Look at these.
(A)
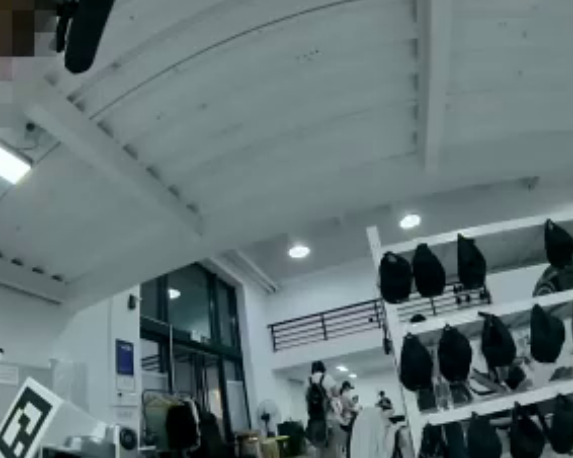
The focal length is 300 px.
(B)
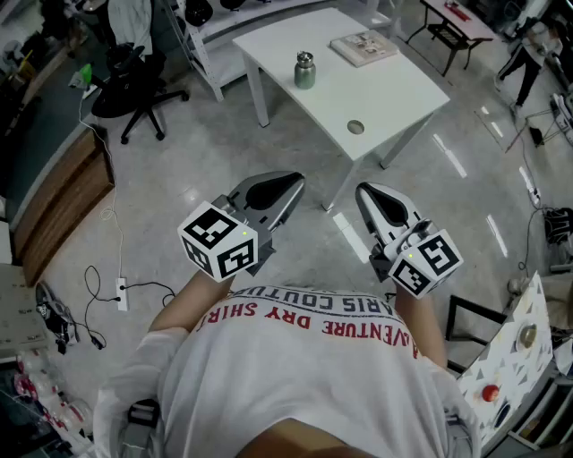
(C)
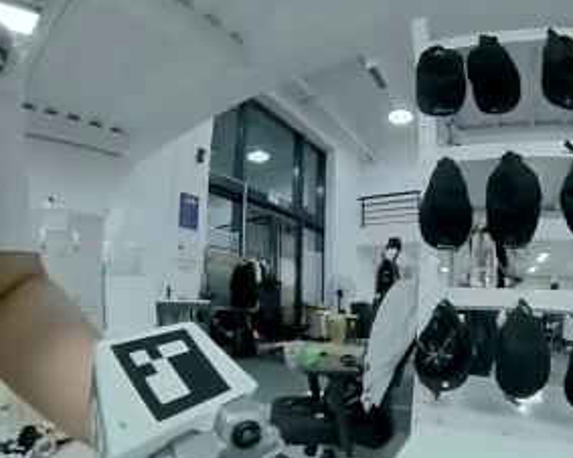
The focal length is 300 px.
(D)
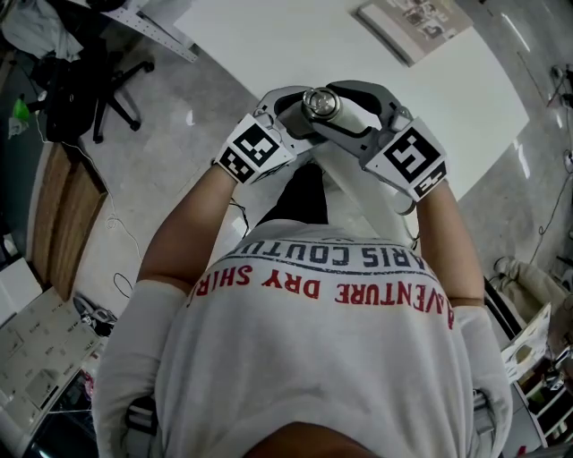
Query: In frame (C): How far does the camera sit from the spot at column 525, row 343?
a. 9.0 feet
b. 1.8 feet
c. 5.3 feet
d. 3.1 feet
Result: b. 1.8 feet
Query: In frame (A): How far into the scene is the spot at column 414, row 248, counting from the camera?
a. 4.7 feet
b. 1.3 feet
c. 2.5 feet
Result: a. 4.7 feet
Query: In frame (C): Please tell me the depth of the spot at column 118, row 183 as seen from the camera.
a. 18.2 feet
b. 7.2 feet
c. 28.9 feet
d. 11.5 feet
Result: d. 11.5 feet
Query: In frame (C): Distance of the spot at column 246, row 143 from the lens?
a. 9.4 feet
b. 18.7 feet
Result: b. 18.7 feet
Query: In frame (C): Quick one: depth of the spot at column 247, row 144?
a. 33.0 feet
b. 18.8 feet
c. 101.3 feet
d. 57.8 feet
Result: b. 18.8 feet
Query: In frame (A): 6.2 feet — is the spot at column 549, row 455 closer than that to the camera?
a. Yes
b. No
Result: a. Yes
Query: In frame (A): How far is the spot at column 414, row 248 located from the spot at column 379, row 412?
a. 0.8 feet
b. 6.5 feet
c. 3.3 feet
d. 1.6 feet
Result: c. 3.3 feet
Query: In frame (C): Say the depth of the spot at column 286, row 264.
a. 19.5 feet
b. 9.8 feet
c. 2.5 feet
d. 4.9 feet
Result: a. 19.5 feet
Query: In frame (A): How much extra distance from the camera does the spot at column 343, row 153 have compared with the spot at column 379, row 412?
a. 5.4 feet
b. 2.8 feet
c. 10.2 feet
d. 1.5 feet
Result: b. 2.8 feet
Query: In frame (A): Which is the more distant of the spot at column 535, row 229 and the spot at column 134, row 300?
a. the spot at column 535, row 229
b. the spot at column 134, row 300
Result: b. the spot at column 134, row 300
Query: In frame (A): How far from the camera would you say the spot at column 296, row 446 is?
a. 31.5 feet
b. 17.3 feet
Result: b. 17.3 feet
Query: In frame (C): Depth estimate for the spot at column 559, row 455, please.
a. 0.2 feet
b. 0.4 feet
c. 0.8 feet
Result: c. 0.8 feet
